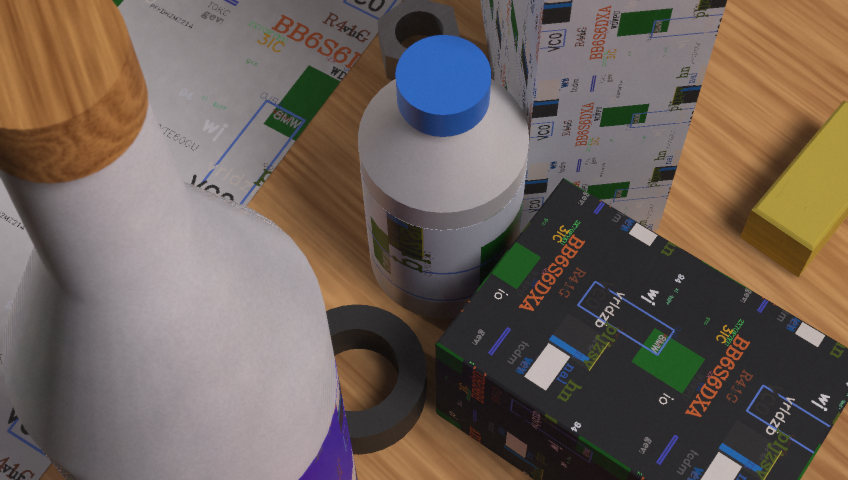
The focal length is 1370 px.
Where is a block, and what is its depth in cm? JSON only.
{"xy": [805, 199], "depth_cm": 51.8}
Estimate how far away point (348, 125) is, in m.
0.565
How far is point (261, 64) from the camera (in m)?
0.579
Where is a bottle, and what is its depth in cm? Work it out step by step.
Position in the image: (441, 176)
Endpoints: (361, 177), (525, 177)
Size in pixels = 525 - 361 = 164 px
Physical size ≈ 5.5 cm
Distance = focal length × physical size / size in pixels = 1370 × 5.5 / 164 = 45.9 cm
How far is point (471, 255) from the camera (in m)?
0.480
